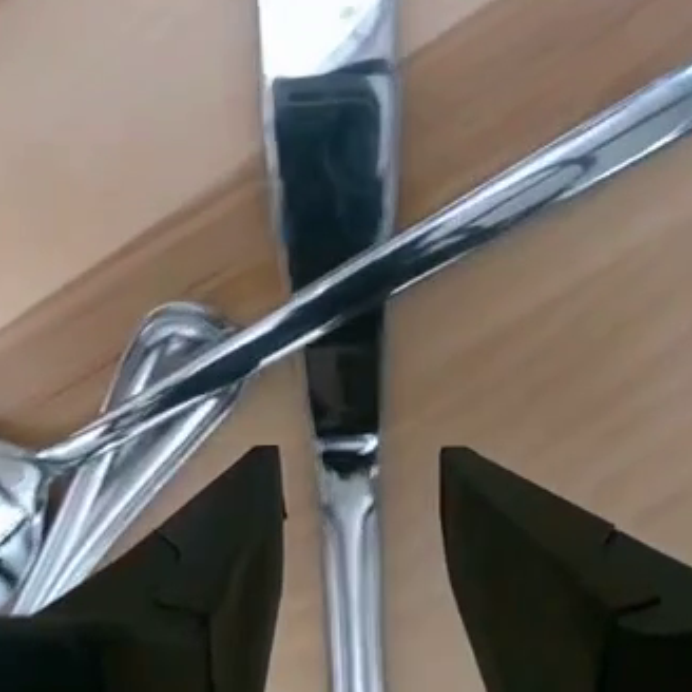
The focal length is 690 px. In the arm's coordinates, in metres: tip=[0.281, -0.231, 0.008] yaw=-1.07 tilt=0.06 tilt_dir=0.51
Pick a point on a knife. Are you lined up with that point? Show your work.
Knife: at (336, 180)
Where the gripper would land: (353, 454)
Offset right in the picture ~ -0.004 m
Offset up in the picture ~ 0.045 m
Picture right, in the arm's axes = (cos(yaw), sin(yaw)) = (cos(-1.07), sin(-1.07)) = (0.480, -0.877)
Picture up, in the arm's axes = (-sin(yaw), cos(yaw)) = (0.877, 0.480)
Move = offset right * picture right + offset up * picture up = -0.004 * (0.480, -0.877) + 0.045 * (0.877, 0.480) = (0.038, 0.025) m
Target = tip + move = (0.281, -0.231) + (0.038, 0.025) = (0.319, -0.206) m
Length of the move = sqrt(0.038**2 + 0.025**2) = 0.045 m
Lined up (within 0.02 m)? 0.045 >= 0.02, so no
